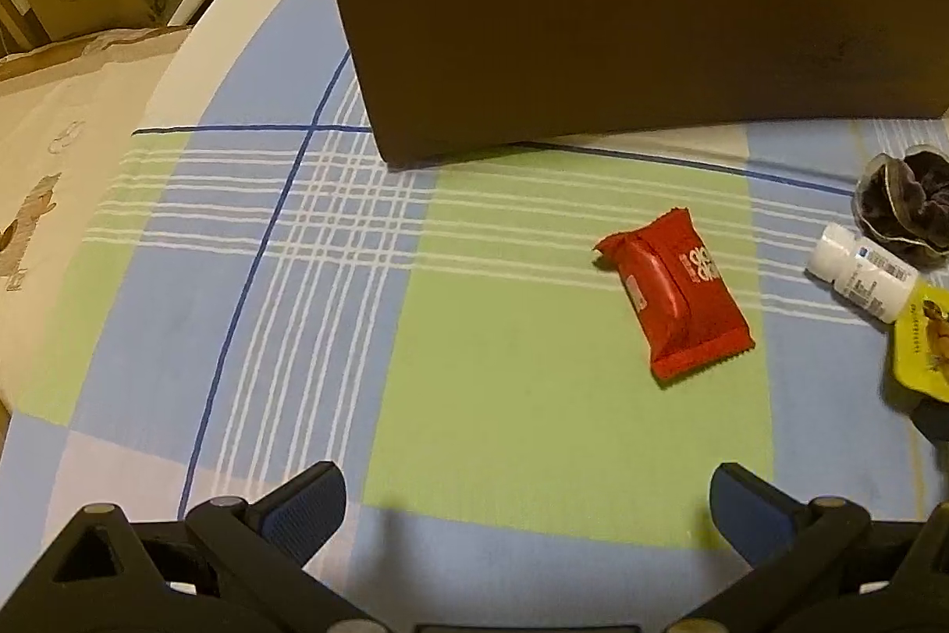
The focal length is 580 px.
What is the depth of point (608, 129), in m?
0.260
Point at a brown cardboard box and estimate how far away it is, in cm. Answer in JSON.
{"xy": [662, 36], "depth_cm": 21.1}
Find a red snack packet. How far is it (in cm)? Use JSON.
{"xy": [673, 305], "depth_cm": 20.6}
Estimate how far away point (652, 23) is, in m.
0.203
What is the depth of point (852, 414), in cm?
20.8
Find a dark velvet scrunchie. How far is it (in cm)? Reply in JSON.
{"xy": [911, 204], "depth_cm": 21.9}
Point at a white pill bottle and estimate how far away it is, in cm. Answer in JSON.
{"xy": [861, 274], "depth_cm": 21.3}
